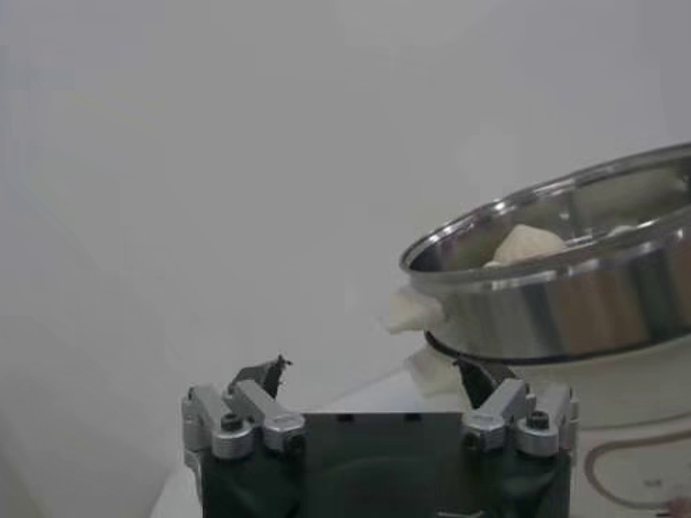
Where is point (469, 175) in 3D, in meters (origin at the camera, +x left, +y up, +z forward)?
(-0.184, 0.124, 0.687)

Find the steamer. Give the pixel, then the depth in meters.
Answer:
(628, 283), 0.286 meters

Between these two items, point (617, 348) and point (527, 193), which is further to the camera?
point (527, 193)

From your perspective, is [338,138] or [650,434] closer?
[650,434]

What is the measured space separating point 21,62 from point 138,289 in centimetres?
32.3

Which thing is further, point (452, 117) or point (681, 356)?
point (452, 117)

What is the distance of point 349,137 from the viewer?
65.7 cm

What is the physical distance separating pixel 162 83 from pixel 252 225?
22.1 centimetres

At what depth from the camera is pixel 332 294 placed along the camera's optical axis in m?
0.695

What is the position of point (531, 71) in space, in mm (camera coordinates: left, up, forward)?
(-271, 274, 672)

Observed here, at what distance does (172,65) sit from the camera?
0.611m

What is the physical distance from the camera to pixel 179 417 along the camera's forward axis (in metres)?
0.699

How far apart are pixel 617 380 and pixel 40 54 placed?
2.369 feet

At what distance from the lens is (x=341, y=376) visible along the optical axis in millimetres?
720

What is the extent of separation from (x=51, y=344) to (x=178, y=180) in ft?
0.969

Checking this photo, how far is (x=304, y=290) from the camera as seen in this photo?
688 mm

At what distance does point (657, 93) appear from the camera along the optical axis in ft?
2.297

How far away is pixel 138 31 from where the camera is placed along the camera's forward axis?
598mm
